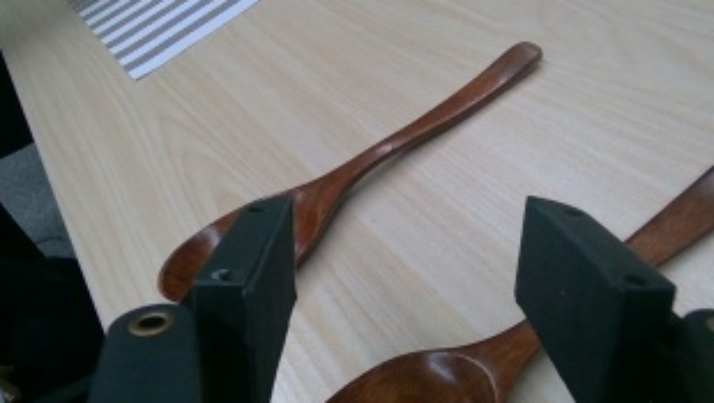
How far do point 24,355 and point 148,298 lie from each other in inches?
5.76

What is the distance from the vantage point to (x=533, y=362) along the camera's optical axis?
0.148 m

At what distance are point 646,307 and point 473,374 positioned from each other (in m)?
0.081

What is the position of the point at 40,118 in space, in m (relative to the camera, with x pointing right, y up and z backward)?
(-0.204, 0.053, -0.320)

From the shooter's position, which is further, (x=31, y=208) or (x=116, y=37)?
(x=31, y=208)

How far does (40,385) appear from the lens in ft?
0.904

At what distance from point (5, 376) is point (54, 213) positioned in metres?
1.242

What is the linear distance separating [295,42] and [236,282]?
242 millimetres

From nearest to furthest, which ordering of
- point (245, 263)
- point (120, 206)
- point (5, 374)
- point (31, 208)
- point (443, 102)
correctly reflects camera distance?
point (245, 263) → point (443, 102) → point (120, 206) → point (5, 374) → point (31, 208)

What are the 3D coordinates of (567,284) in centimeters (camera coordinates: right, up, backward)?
(3.5, -1.4, -8.3)

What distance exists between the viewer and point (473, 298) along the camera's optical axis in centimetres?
16.7

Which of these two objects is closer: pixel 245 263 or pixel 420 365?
pixel 245 263

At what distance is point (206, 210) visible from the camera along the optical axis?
0.226 meters

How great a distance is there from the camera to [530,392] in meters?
0.144

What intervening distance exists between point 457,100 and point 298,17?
137mm

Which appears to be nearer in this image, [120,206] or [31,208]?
[120,206]

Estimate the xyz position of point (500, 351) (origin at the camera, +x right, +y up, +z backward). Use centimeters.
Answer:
(4.1, -4.3, -14.3)

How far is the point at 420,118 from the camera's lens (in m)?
0.215

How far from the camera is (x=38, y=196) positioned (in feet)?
4.616

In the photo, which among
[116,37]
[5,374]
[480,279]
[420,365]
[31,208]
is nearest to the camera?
[420,365]

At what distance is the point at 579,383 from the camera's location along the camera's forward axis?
0.263 ft

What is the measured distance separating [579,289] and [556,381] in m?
0.078

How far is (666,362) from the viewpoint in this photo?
0.067 m
